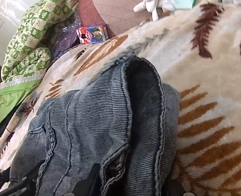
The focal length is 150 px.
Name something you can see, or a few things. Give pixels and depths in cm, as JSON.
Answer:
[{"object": "pants", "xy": [139, 130], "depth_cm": 11.1}]

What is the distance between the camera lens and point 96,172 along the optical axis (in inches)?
3.99

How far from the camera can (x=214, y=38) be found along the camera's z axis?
19.0 cm

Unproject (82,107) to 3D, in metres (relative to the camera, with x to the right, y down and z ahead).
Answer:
(-0.035, 0.008, 0.138)

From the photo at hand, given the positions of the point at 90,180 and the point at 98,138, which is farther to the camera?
the point at 98,138

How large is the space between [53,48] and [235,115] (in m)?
0.626

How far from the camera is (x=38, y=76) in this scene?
502mm

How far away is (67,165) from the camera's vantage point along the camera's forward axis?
13.7 cm

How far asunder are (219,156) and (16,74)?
633 mm

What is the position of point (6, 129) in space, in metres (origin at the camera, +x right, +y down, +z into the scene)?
(-0.447, 0.096, 0.467)

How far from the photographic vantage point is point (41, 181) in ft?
0.438

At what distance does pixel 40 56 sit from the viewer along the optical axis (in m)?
0.518

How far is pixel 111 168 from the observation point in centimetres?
10.1

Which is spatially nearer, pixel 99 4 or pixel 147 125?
pixel 147 125

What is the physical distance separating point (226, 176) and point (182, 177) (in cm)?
3.7

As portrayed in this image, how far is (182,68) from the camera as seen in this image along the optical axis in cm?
18.9

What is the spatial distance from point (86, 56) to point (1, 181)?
392mm

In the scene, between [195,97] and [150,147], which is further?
[195,97]
